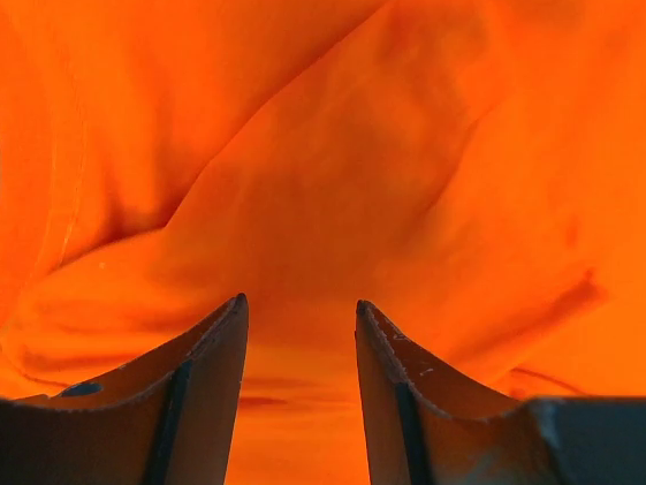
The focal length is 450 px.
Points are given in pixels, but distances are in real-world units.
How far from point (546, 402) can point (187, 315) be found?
157 millimetres

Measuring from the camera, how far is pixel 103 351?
173mm

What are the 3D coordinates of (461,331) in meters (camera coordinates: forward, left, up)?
(0.199, -0.061, -0.039)

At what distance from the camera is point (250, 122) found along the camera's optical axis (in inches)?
5.88

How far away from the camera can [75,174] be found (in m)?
0.148

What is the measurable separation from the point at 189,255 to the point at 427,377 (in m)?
0.106

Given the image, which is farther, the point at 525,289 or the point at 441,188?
the point at 525,289

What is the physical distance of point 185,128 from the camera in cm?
14.8

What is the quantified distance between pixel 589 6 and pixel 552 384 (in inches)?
6.74

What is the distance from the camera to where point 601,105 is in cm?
16.8

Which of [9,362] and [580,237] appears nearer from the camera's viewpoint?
[9,362]

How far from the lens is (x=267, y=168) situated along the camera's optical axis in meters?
0.157

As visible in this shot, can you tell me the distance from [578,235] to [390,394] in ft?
0.493

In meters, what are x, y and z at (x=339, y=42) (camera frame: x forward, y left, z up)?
(0.145, -0.005, 0.064)

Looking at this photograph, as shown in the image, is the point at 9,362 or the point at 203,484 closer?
the point at 203,484

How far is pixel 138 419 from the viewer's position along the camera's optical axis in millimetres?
61

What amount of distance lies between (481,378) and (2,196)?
8.06 inches

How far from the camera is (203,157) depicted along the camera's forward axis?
15.3 cm

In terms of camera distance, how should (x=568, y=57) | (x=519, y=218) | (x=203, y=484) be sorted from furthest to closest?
1. (x=519, y=218)
2. (x=568, y=57)
3. (x=203, y=484)

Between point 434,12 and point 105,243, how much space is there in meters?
0.136

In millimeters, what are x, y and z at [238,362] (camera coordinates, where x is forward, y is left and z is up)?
(133, 25, -36)

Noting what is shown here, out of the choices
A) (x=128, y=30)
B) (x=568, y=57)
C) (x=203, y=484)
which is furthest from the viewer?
(x=568, y=57)

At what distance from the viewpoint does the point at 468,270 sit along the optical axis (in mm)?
188
